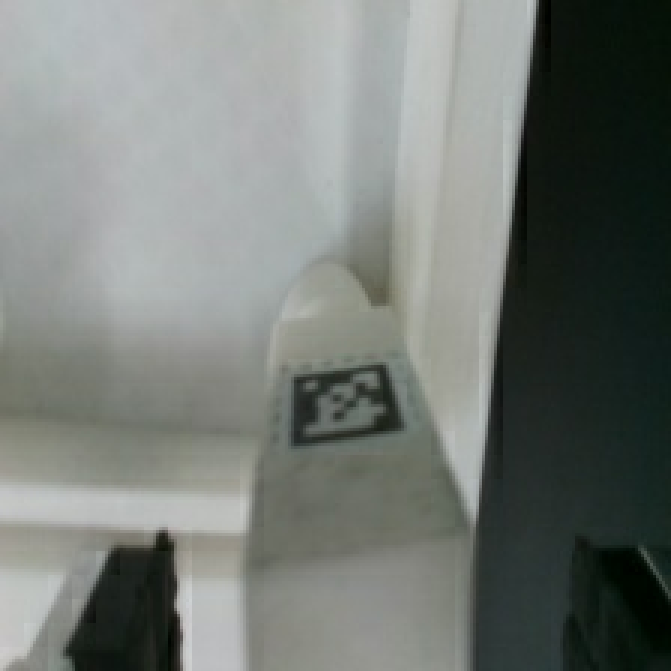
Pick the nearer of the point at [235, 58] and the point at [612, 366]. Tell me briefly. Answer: The point at [235, 58], I think.
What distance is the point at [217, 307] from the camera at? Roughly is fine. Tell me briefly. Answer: 15 centimeters or so.
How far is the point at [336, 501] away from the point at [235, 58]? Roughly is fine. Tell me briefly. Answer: Best guess: 9 centimeters.
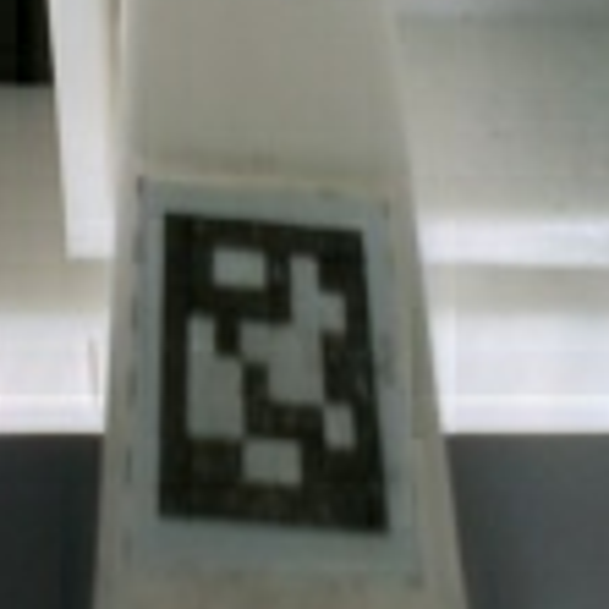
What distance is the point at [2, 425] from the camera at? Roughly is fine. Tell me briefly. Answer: 15 centimeters or so.
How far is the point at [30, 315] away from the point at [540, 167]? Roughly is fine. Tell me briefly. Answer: Best guess: 8 centimeters.
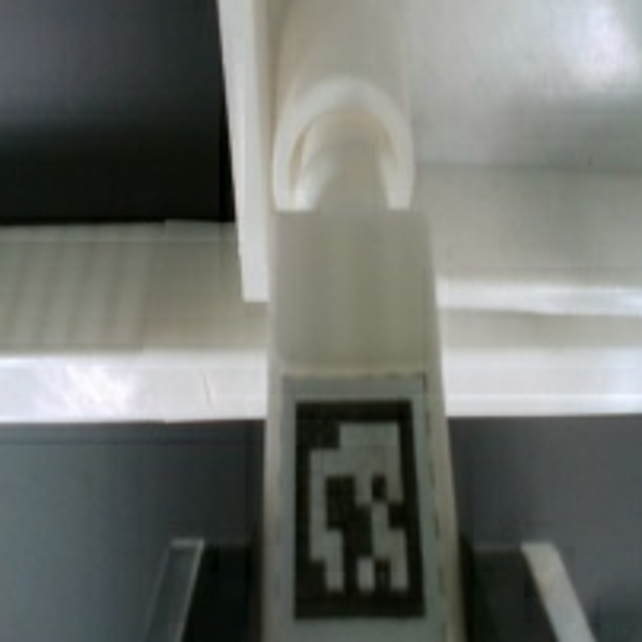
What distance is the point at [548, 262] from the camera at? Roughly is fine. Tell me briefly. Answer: 14 centimeters or so.
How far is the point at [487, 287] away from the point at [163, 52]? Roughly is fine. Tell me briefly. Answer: Best guess: 10 centimeters.
